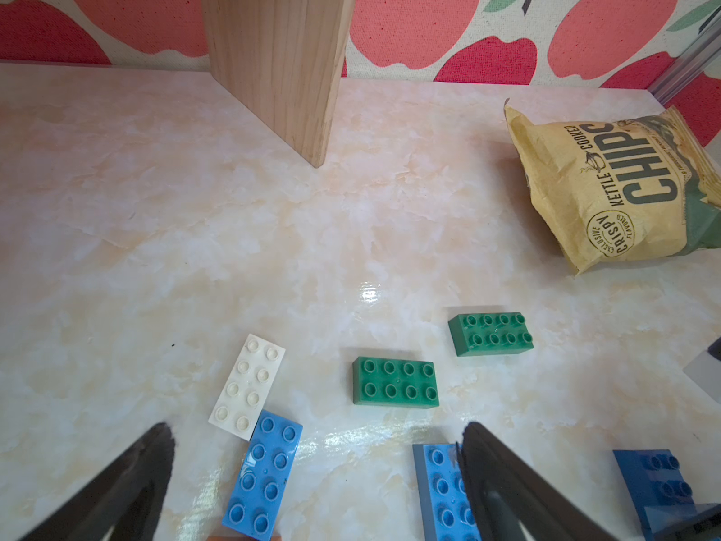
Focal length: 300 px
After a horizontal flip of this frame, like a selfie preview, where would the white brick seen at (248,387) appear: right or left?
right
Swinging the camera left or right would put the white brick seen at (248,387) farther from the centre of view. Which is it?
right
